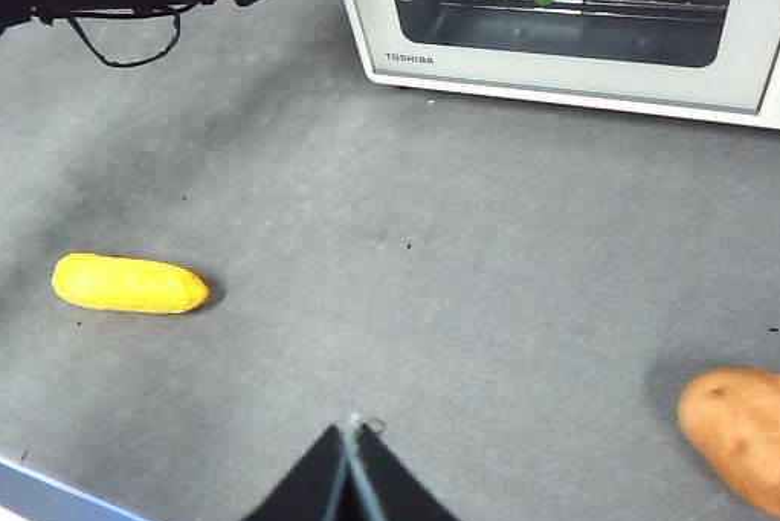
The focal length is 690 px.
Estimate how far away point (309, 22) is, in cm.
68.6
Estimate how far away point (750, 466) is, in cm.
35.9
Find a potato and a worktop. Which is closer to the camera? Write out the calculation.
Potato: pixel (762, 439), depth: about 35.7 cm
Worktop: pixel (492, 297), depth: about 49.5 cm
Comparison: 35.7 < 49.5
Answer: potato
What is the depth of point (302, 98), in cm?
63.7
